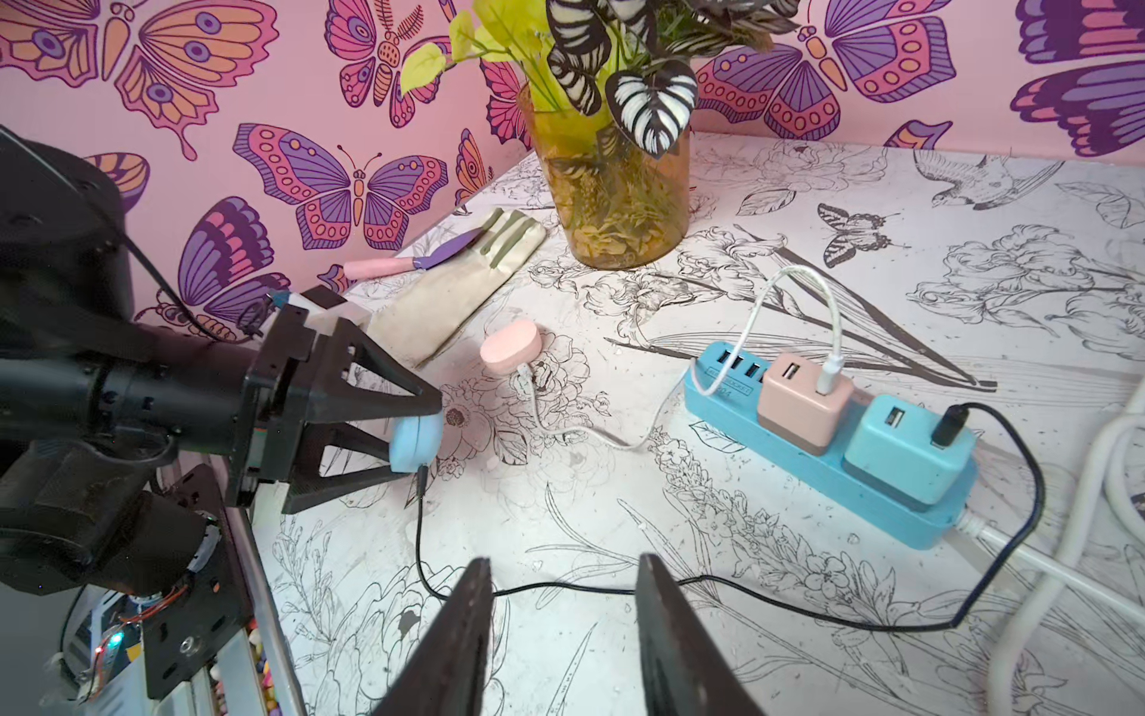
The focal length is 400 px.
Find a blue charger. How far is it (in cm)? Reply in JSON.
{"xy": [898, 454], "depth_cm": 19.3}
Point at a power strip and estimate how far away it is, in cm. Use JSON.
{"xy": [805, 471], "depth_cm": 25.2}
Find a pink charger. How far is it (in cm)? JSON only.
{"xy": [802, 402], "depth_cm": 21.9}
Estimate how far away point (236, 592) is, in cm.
31.3
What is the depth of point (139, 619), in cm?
31.1
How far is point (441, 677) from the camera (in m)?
0.062
